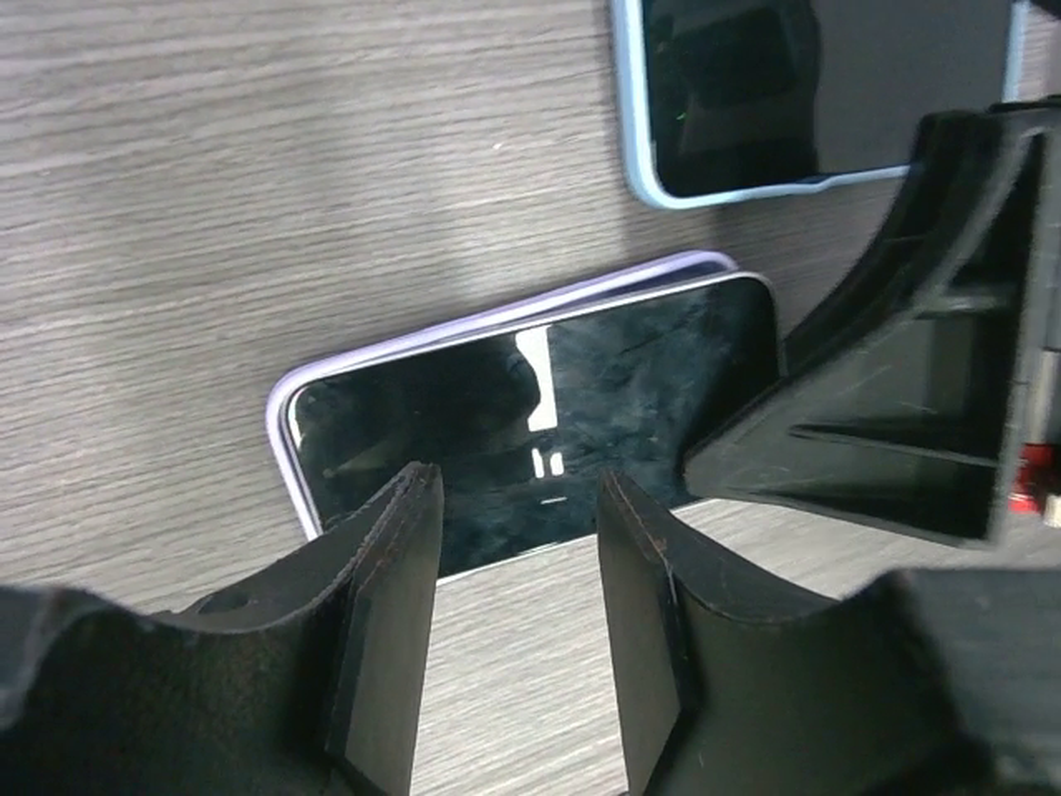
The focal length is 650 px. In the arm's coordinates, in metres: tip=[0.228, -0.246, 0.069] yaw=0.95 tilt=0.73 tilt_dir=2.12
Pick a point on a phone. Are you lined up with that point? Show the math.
Phone: at (536, 402)
Where the gripper would land, going straight down: (469, 435)
Error right in the image ≈ 0.019 m
Error up in the image ≈ 0.009 m
Image right, in the arm's axes = (cos(yaw), sin(yaw)) = (cos(0.95), sin(0.95)) = (0.582, 0.813)
Image up, in the arm's axes = (-sin(yaw), cos(yaw)) = (-0.813, 0.582)
Move = error right × image right + error up × image up = 0.019 × (0.582, 0.813) + 0.009 × (-0.813, 0.582) = (0.004, 0.021) m
Goal = tip + move = (0.228, -0.246) + (0.004, 0.021) = (0.232, -0.225) m
Length of the move = √(0.004² + 0.021²) = 0.021 m
Lined up (within 0.02 m)? 0.021 ≥ 0.02, so no
